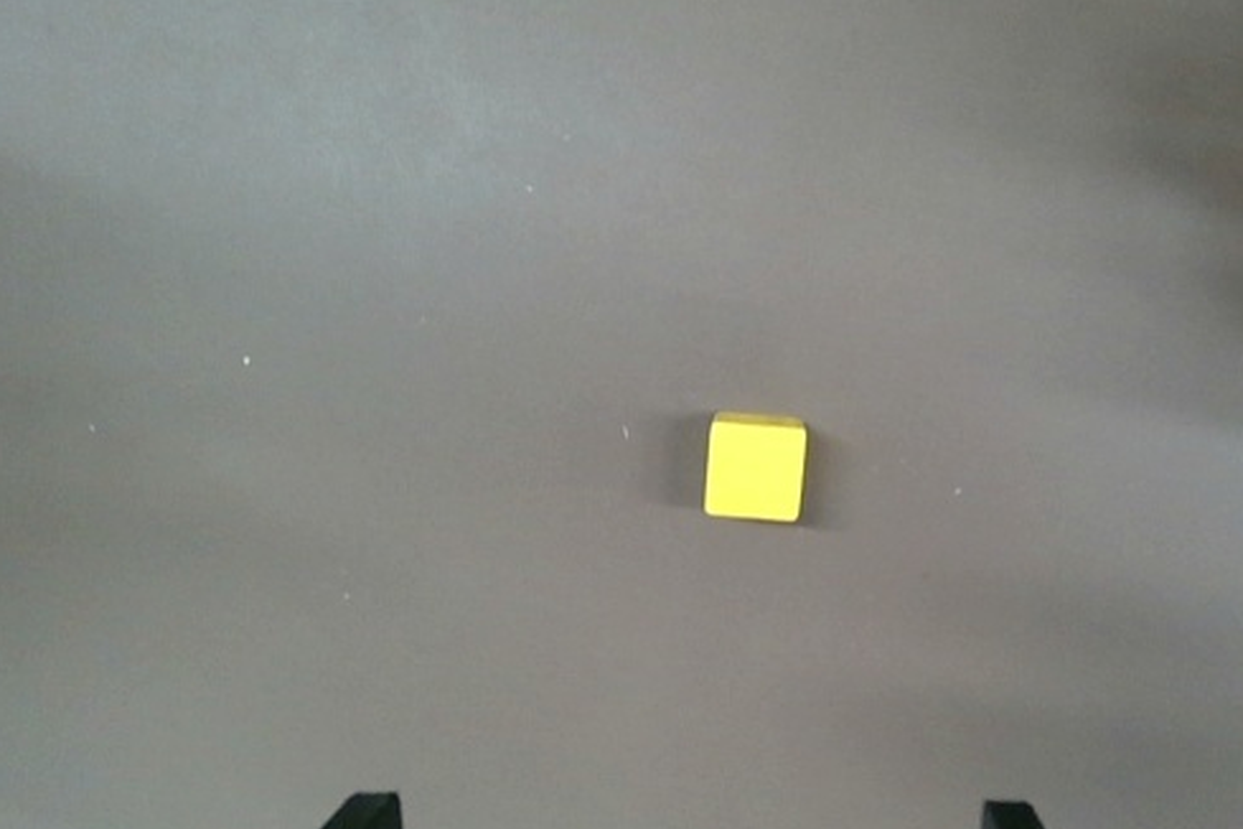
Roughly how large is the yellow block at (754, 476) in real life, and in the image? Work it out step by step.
Physical size ≈ 5.4 cm
Opposite edges: (751, 517), (760, 415)
Size in pixels = √((760 - 751)² + (517 - 415)²) = 102 px
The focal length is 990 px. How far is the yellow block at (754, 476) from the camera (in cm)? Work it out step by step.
Depth = focal length × physical size / size in pixels = 990 × 5.4 / 102 = 52.4 cm
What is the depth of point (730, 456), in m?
0.518
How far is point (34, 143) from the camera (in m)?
0.546
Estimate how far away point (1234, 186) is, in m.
0.530
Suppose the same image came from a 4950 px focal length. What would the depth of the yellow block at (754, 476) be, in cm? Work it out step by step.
Depth = focal length × physical size / size in pixels = 4950 × 5.4 / 102 = 262.1 cm
